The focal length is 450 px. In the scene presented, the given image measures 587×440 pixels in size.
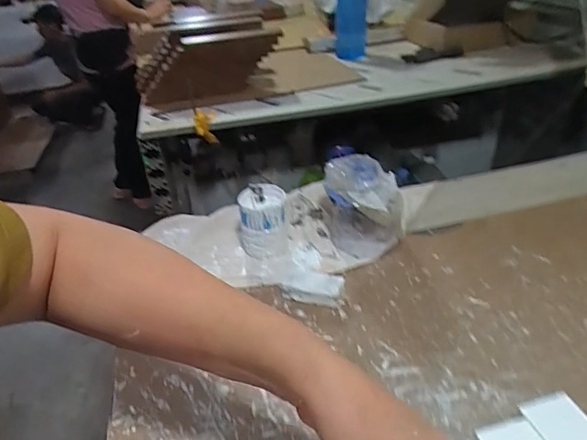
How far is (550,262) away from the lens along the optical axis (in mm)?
610

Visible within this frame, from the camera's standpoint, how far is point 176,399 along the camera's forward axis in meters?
0.455

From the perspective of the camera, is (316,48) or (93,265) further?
(316,48)

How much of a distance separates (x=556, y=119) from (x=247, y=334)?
1.364m

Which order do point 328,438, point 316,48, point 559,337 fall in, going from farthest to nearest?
point 316,48, point 559,337, point 328,438

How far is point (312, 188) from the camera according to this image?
0.756m

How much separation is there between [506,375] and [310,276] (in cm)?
24.0

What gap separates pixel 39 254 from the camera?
0.280 metres

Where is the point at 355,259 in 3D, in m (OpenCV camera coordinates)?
(0.086, 0.055, 0.627)

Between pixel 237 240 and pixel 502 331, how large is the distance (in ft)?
1.233

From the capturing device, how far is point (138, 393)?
0.462 metres

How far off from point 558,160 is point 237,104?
0.817 metres

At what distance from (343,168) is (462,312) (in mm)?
235

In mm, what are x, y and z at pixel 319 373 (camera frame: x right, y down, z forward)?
(14, 87, 256)

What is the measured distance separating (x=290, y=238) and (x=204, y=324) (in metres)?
0.420

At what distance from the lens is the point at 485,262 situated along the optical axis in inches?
24.16

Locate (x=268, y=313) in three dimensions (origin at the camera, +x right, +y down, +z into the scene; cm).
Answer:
(-1.6, 5.8, 27.4)

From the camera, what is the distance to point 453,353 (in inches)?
19.37

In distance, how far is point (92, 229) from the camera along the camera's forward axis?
1.014ft

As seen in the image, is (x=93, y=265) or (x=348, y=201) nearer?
(x=93, y=265)

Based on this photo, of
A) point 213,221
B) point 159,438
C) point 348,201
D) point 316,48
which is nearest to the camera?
point 159,438

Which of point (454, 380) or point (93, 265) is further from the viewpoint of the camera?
point (454, 380)

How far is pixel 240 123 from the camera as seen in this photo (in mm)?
1293
